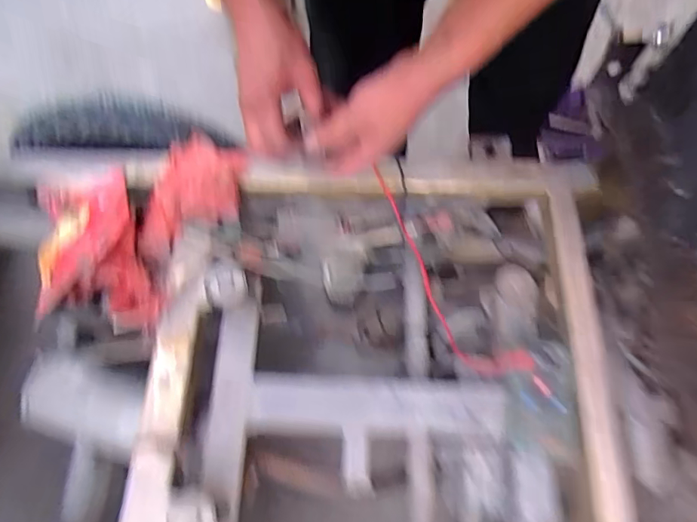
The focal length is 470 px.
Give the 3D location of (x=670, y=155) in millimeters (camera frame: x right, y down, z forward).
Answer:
(261, -86, 381)

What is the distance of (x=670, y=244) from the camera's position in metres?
0.379

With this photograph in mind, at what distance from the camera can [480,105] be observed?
718 mm

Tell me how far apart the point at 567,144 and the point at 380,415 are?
821 mm

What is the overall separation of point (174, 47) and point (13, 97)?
37.4cm

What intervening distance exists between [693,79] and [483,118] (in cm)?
37.3

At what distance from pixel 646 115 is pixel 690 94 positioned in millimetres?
57

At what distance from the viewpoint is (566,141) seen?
3.430 ft

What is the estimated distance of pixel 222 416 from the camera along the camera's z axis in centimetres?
50.5

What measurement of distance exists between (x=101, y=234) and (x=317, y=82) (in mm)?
264

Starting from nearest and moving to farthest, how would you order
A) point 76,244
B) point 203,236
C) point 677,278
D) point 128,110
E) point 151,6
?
point 677,278 < point 76,244 < point 203,236 < point 128,110 < point 151,6

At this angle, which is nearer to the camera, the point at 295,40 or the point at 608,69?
the point at 295,40

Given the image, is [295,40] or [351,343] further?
[351,343]

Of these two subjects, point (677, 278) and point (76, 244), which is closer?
point (677, 278)

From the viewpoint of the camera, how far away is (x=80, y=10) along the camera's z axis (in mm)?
1129

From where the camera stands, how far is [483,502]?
22.37 inches

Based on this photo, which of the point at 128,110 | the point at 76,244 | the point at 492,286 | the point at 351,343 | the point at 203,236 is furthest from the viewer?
the point at 351,343

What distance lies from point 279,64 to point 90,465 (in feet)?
1.973

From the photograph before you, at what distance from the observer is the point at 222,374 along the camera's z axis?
0.519m

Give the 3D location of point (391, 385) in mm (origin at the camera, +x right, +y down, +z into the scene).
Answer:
(47, 135, 510)

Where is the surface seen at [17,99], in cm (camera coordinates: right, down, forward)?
(-73.9, -36.0, 105.1)

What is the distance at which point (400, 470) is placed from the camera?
21.41 inches

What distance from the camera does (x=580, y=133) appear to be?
3.450ft
